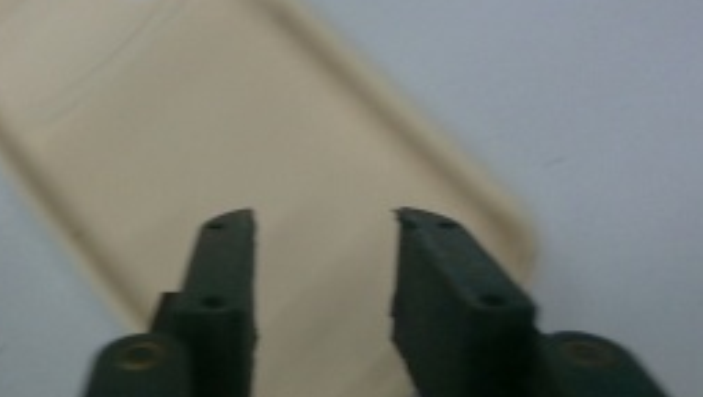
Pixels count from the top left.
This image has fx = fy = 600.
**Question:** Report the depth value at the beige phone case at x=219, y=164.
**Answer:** Roughly 146 mm

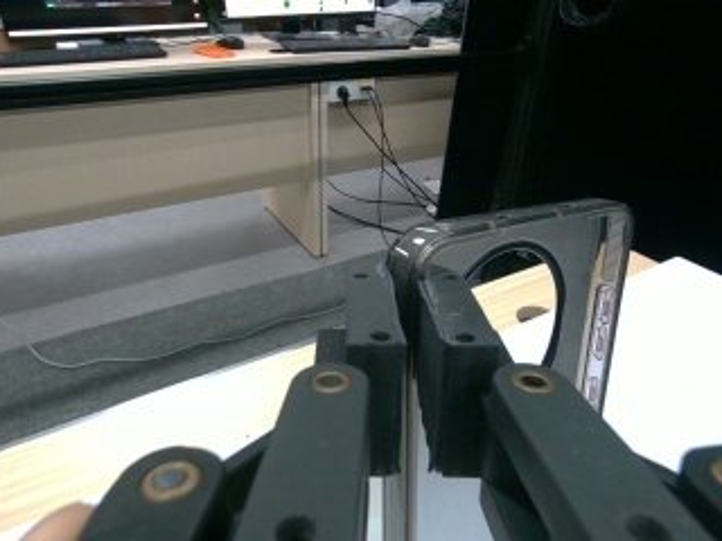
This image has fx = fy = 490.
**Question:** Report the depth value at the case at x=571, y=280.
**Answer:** Roughly 163 mm

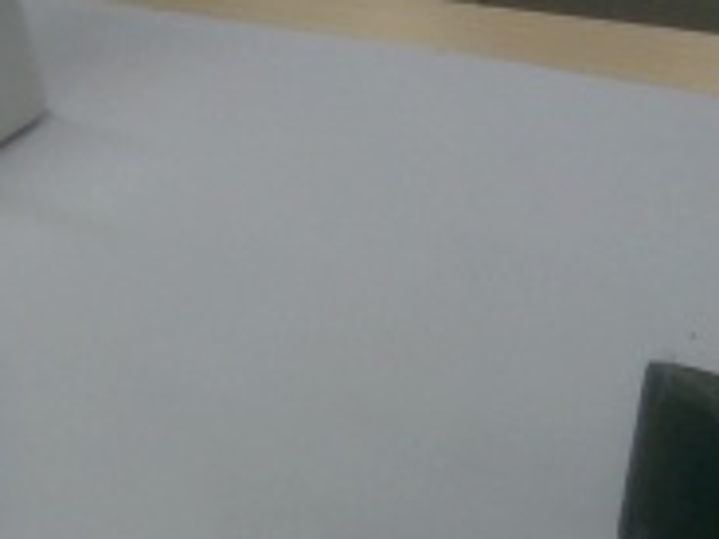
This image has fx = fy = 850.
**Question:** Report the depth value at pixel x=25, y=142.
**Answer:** Roughly 420 mm

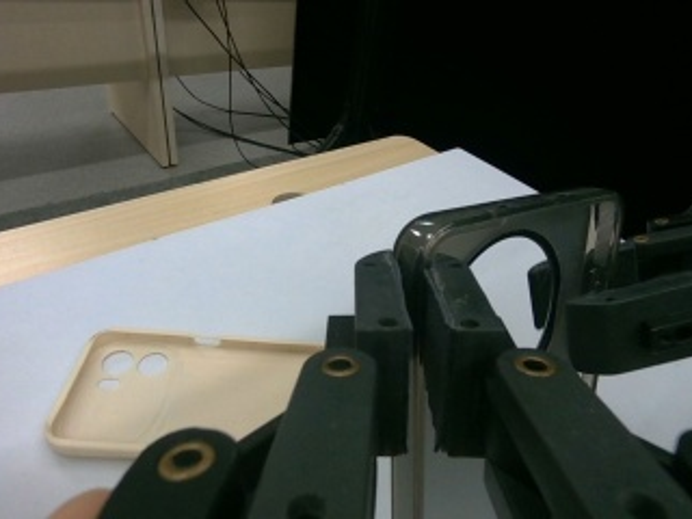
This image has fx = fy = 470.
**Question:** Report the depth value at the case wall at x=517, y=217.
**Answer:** Roughly 119 mm

